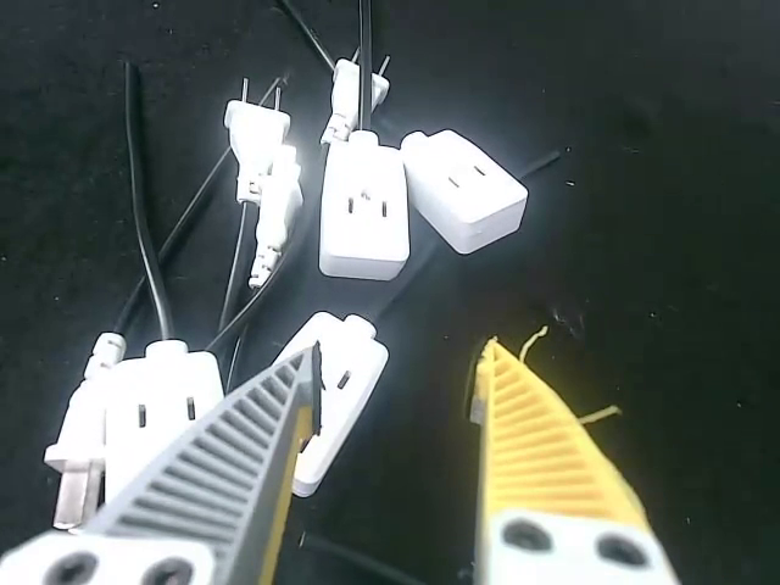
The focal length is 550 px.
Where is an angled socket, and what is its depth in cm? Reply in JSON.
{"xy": [466, 188], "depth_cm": 20.7}
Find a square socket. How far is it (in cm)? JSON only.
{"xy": [362, 213], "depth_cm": 19.7}
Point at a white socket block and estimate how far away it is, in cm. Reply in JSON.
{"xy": [347, 384], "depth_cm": 16.5}
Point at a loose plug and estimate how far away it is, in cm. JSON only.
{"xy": [262, 128], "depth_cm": 21.3}
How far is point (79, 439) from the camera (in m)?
0.141
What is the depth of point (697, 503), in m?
0.185
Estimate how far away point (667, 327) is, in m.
0.220
